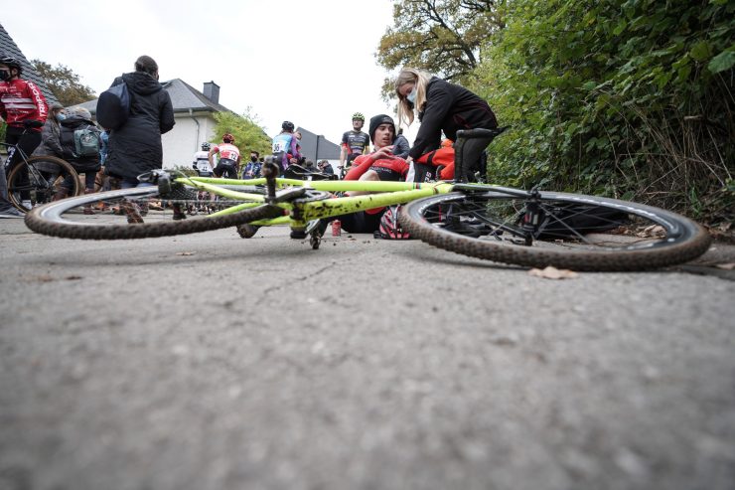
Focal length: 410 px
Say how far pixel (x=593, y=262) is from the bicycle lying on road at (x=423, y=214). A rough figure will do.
0.35 m
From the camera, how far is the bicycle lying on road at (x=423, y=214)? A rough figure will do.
0.90 m
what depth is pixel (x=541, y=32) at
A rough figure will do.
1.28 m
